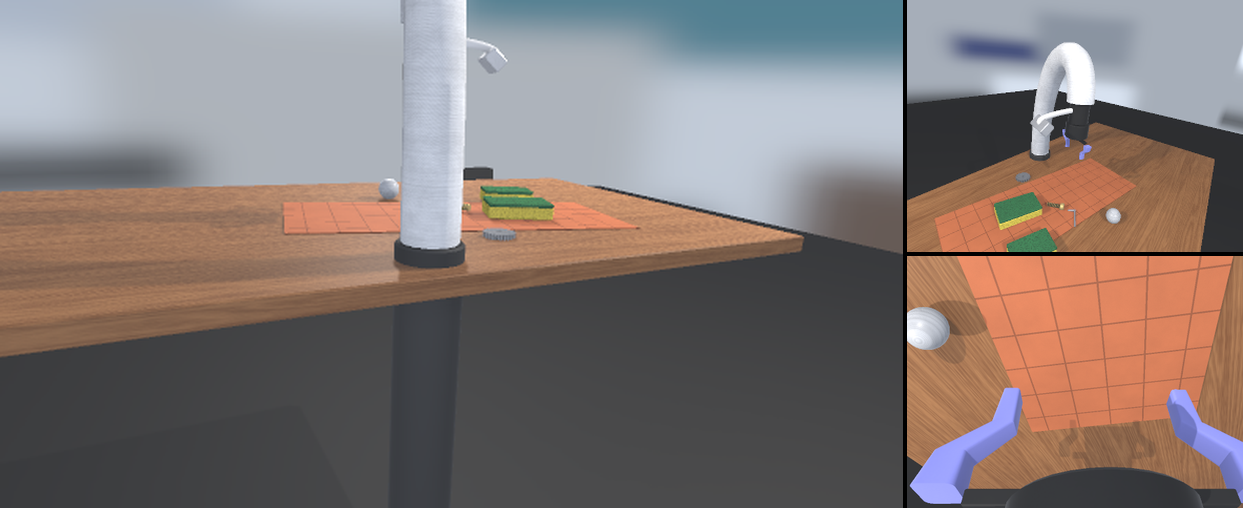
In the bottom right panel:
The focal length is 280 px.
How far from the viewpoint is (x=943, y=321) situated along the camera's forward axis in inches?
10.37

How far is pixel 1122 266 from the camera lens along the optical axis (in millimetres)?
246

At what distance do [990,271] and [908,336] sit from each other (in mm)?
92

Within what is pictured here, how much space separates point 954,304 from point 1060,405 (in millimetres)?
174

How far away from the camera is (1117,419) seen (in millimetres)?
396

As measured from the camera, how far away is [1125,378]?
1.117ft

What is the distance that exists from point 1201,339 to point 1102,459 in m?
0.26

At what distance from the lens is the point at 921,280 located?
0.843ft

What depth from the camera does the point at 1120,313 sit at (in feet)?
0.91

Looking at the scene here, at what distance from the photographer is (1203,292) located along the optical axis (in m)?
0.26

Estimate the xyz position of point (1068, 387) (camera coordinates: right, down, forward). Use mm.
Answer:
(-7, 7, 350)

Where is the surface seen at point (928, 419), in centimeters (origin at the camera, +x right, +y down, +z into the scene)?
(-20.3, 5.2, 39.5)

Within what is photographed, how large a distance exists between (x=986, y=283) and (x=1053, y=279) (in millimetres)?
61

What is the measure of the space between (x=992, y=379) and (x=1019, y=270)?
0.14 meters

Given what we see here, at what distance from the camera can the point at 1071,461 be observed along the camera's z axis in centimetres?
47.7

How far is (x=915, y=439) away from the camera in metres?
0.43

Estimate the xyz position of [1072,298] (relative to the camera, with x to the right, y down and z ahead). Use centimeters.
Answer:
(-0.2, -7.9, 26.7)
